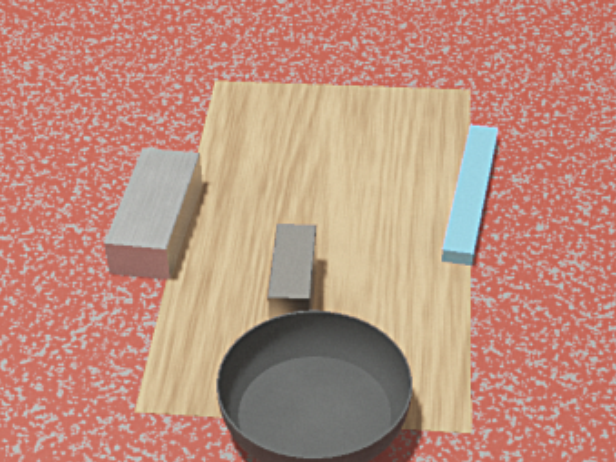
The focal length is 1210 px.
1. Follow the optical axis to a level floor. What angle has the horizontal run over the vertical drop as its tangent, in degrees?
48
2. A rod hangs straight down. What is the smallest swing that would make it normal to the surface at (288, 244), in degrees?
0
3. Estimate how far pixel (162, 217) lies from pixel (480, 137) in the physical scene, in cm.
25.9
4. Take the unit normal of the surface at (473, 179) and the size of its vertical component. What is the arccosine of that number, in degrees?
0
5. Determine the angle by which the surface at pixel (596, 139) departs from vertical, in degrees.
90
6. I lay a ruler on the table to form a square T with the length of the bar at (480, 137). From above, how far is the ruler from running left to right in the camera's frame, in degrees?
14
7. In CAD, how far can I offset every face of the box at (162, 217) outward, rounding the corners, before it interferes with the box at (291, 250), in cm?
7.1
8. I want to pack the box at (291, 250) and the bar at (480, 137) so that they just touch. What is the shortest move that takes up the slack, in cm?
8.7
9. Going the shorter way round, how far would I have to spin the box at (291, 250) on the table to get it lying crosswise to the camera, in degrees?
86
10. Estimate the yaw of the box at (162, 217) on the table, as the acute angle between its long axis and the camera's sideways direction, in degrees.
81
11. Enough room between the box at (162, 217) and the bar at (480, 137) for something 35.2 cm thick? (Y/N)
N
